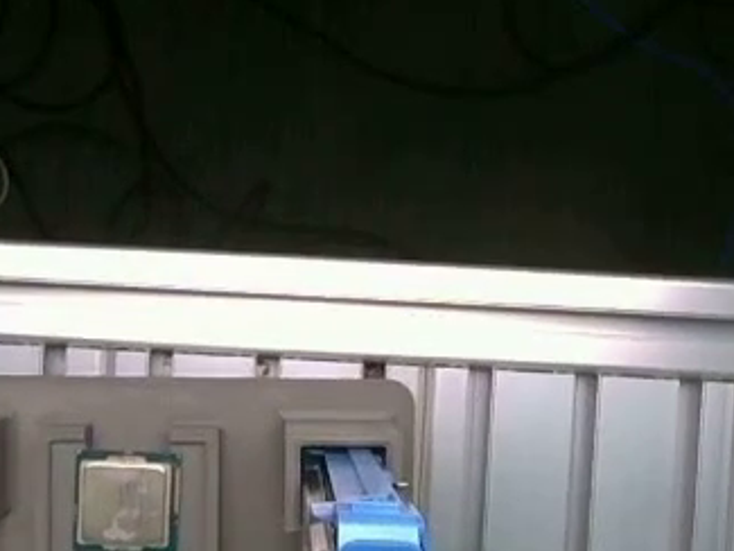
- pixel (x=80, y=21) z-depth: 1145 millimetres.
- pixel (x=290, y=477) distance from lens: 282 millimetres.
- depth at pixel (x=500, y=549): 329 millimetres.
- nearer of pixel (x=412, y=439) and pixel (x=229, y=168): Pixel (x=412, y=439).
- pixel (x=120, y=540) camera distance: 300 millimetres.
